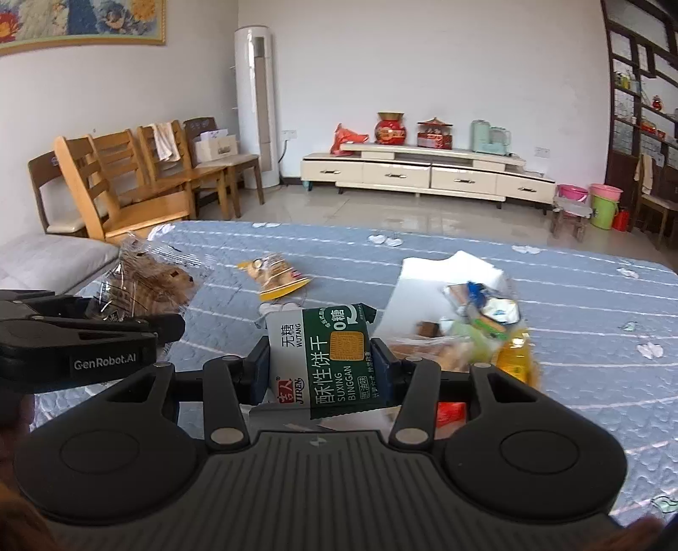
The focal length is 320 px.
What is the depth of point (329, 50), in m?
2.422
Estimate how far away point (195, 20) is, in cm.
195.5
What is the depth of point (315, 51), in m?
2.460
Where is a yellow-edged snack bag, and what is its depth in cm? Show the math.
Location: (278, 276)
Opposite edges: (265, 256), (285, 296)
Span in the image = √((285 - 265)² + (296 - 256)²) = 45 px
Physical span ≈ 6.9 cm
Depth = focal length · physical span / span in the image = 320 · 6.9 / 45 = 49.1 cm
